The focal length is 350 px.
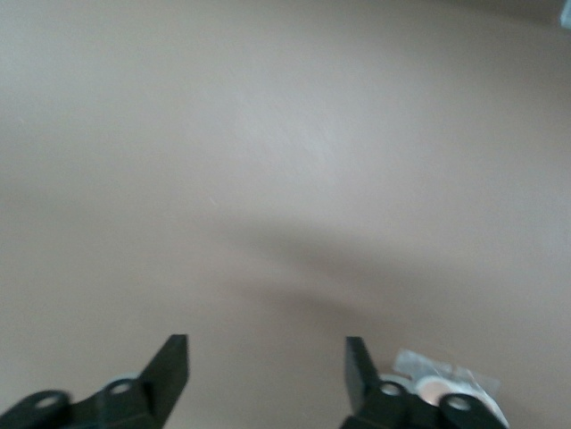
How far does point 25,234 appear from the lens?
18.48 inches

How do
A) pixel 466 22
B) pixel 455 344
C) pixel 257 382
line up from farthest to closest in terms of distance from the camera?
pixel 257 382
pixel 455 344
pixel 466 22

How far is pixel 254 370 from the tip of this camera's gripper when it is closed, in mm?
330

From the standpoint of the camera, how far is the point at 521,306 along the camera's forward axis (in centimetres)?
42.2

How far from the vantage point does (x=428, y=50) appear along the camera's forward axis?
1.313ft

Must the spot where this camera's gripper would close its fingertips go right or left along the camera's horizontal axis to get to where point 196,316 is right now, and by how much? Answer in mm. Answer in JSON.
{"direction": "left", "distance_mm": 112}

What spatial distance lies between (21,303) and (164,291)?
0.692 ft

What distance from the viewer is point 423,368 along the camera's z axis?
0.440 meters

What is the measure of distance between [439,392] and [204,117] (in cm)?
43.7

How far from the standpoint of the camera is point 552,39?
15.27 inches

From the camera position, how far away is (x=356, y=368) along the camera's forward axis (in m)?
0.125

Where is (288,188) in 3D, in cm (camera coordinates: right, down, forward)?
(0.0, -3.8, 43.2)

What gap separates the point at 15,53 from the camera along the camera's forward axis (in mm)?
444

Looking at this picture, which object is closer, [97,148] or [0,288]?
[97,148]

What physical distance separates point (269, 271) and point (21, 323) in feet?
1.194

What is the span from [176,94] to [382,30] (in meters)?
0.260

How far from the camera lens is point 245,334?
457mm

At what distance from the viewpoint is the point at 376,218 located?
0.426 meters

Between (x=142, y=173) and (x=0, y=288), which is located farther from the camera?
(x=0, y=288)

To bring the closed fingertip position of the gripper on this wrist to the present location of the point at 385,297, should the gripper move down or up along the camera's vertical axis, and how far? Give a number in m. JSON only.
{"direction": "down", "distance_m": 0.037}

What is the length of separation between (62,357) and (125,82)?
389 millimetres

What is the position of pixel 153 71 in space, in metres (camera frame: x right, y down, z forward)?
(-0.169, -0.185, 0.431)

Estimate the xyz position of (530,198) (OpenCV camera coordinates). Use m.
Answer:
(0.288, -0.023, 0.408)

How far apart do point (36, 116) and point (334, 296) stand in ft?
1.491

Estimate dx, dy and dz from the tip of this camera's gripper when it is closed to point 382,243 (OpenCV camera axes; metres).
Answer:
(0.127, -0.031, 0.264)

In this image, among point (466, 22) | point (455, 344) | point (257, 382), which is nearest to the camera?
point (466, 22)

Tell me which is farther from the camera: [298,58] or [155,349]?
[155,349]
